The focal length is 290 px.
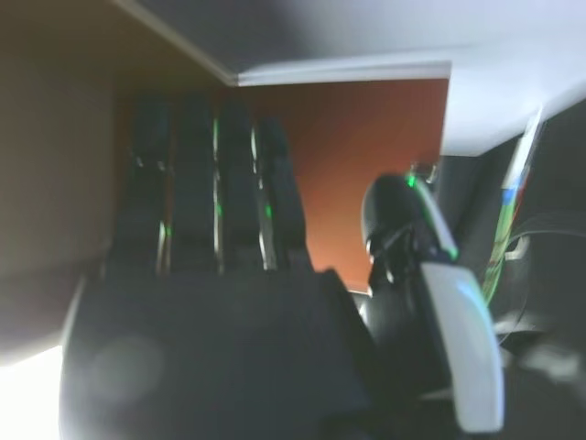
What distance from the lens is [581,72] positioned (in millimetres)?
229

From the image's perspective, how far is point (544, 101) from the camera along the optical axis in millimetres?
291
